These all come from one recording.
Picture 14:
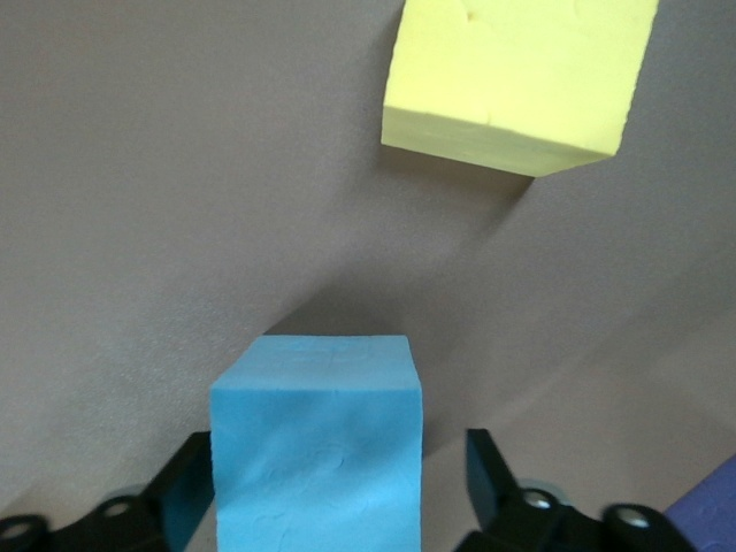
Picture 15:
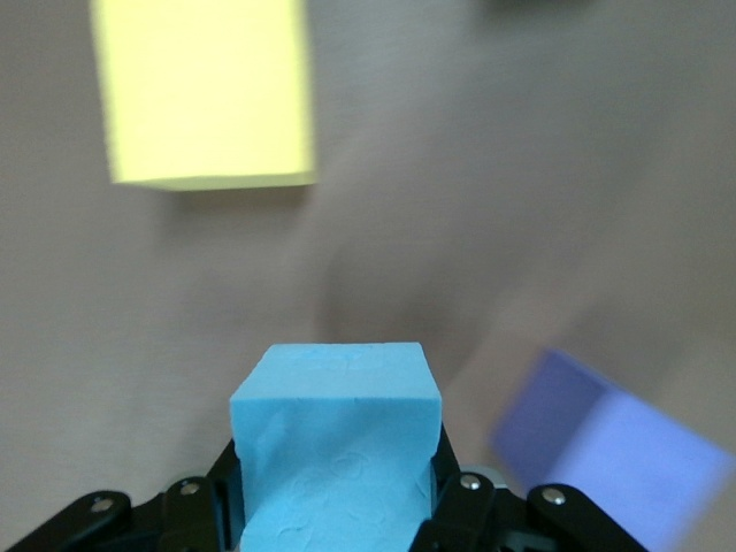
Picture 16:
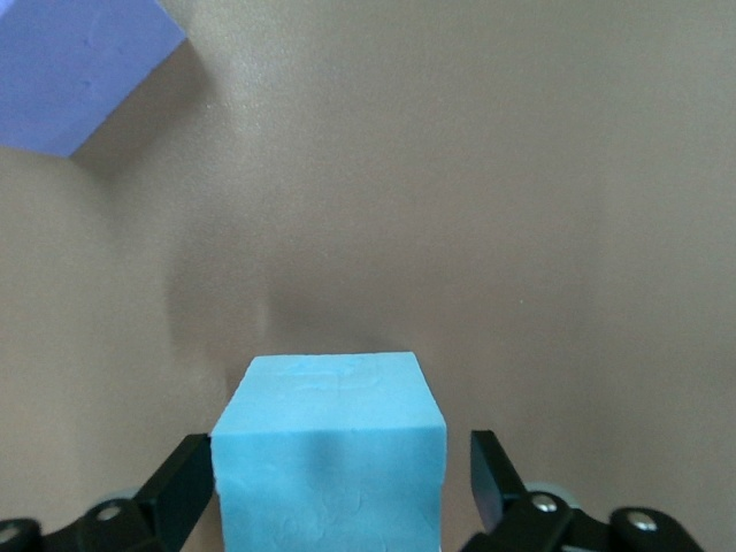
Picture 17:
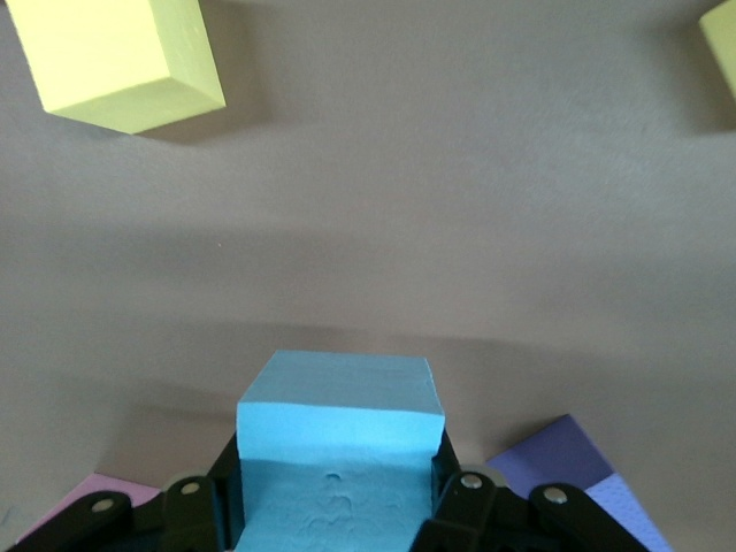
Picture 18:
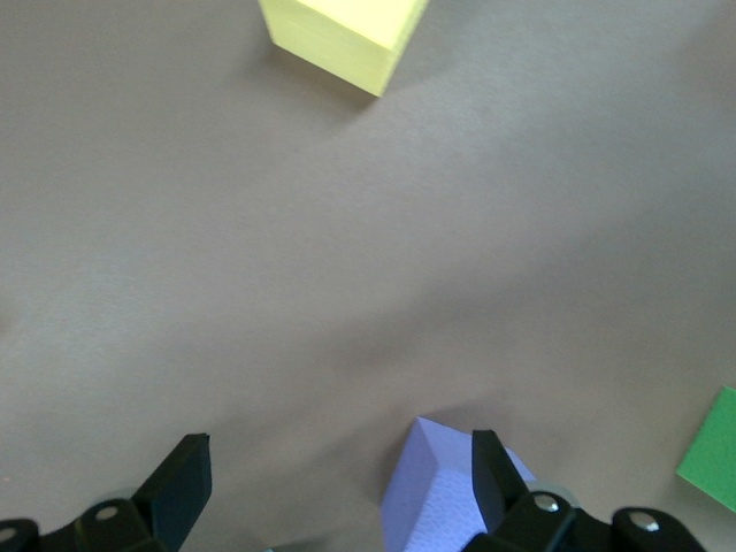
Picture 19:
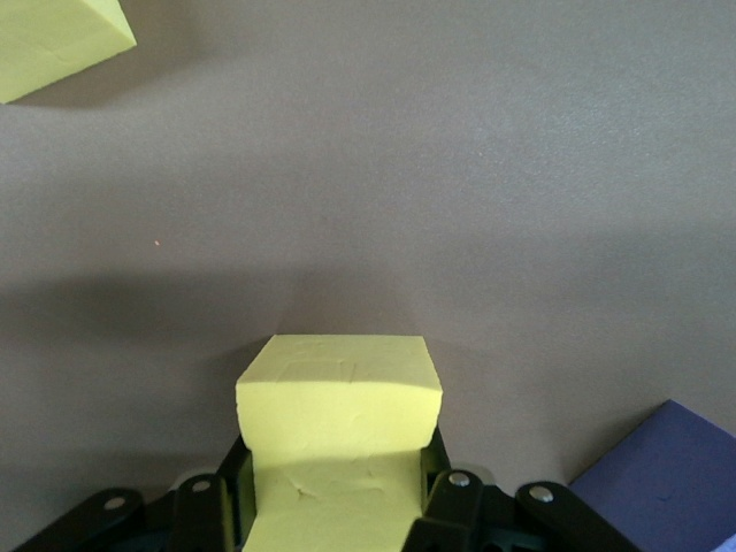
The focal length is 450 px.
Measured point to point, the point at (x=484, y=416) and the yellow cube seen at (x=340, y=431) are 8.9 cm apart.
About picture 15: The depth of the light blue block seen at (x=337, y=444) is 12.3 cm.
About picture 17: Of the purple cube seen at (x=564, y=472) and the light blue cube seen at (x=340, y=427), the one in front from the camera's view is the light blue cube.
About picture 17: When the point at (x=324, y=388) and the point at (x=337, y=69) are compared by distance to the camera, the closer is the point at (x=324, y=388).
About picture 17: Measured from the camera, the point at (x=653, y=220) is 23.9 cm away.
